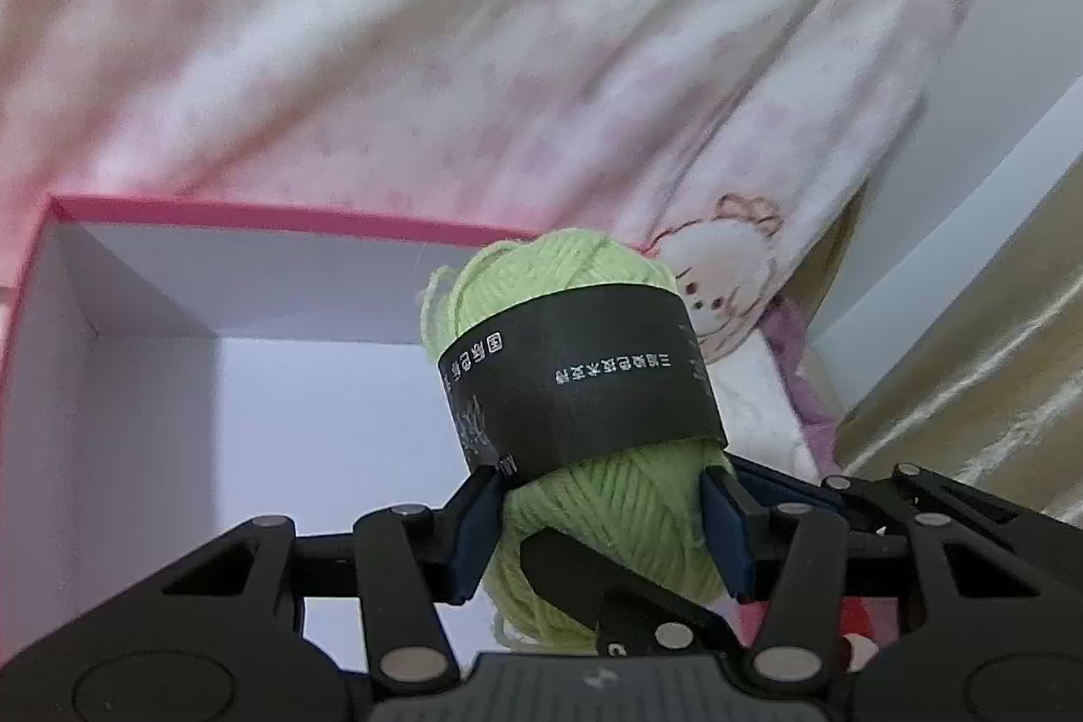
From the middle of the image, which direction, left or right, should a sideways sweep go so that it reaches the border having never met the pink-rimmed box at (204, 369)?
1) left
2) right
Answer: 2
To put the pink-rimmed box at (204, 369) at the image centre by sliding the object itself, should it move right or left?
1) right
2) left
Answer: 1
